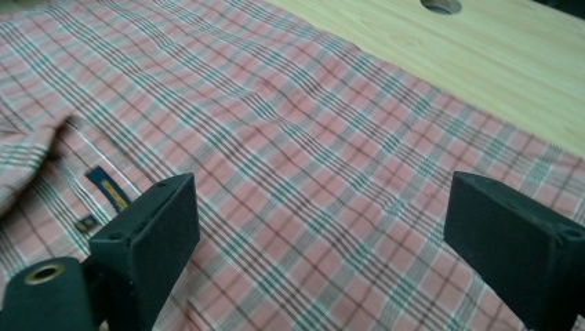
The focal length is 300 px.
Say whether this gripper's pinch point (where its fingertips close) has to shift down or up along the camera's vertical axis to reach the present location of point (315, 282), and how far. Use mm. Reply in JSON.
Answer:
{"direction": "down", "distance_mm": 64}

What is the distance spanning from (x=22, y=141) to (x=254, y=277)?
0.20 metres

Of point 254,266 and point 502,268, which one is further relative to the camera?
point 254,266

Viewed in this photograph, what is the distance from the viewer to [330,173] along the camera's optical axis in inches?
8.70

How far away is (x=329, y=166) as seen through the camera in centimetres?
22.5

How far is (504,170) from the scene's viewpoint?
0.767 ft

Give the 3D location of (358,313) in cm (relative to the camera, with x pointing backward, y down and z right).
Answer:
(-17.6, 8.7, 3.9)

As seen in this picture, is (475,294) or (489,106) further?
(489,106)

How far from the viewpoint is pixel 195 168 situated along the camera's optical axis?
0.718 ft

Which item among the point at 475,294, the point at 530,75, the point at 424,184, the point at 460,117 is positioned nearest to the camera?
the point at 475,294

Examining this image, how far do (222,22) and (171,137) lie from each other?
0.15 meters

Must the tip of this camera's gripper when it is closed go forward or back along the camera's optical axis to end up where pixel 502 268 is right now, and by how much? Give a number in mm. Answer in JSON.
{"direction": "back", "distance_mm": 42}

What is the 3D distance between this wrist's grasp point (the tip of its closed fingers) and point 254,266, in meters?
0.10

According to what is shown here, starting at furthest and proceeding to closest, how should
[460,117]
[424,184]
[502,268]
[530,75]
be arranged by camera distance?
[530,75], [460,117], [424,184], [502,268]

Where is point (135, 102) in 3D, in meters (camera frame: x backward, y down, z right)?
(-0.251, -0.053, -0.131)

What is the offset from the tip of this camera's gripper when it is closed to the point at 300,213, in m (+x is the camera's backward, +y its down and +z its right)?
(-0.091, 0.026, -0.003)

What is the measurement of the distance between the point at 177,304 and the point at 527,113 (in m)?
0.32

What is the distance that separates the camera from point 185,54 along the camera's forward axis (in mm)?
285

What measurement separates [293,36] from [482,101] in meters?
0.19

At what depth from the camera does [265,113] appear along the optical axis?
0.25 meters

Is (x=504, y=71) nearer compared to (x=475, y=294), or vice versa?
(x=475, y=294)

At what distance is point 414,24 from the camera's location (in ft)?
1.10

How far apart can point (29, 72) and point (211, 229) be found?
23.3 cm

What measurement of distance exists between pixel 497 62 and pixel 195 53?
0.30 metres

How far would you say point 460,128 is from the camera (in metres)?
0.25

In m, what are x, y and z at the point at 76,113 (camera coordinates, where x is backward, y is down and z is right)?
(-0.244, -0.042, -0.176)

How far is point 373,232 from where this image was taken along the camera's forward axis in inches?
7.98
